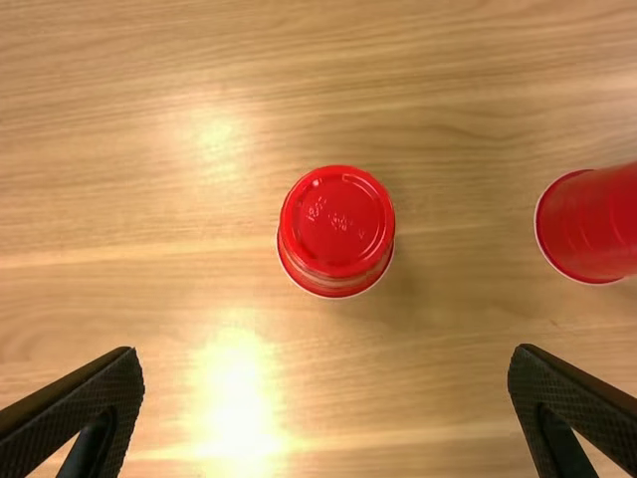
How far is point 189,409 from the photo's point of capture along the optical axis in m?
0.310

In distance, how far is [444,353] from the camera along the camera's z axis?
312 mm

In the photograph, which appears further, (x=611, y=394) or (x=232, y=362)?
(x=232, y=362)

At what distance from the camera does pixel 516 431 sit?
305 millimetres

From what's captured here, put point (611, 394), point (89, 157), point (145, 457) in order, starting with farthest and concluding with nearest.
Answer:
point (89, 157), point (145, 457), point (611, 394)

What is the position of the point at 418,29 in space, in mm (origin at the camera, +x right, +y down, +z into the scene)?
(84, -181, 336)

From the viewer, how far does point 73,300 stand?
31.9 cm

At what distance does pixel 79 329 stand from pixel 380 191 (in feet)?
0.897

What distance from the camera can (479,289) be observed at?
316 mm

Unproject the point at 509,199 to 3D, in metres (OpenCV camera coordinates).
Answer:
(0.156, -0.031, 0.322)

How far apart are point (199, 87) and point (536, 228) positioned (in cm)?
30.8

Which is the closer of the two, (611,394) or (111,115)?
(611,394)

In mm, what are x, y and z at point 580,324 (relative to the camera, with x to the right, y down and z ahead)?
(210, 70, 312)

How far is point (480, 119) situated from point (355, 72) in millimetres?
113

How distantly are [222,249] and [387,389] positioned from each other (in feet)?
0.575

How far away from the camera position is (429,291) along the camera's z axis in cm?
31.6

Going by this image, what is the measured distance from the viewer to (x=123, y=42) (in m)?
0.338

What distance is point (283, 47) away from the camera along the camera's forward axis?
0.336 m

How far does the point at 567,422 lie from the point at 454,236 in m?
0.268

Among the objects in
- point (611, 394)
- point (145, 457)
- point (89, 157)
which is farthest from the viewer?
point (89, 157)

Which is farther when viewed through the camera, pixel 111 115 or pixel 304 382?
pixel 111 115

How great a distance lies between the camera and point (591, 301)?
0.314 meters

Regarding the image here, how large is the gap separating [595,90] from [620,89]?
0.021 metres
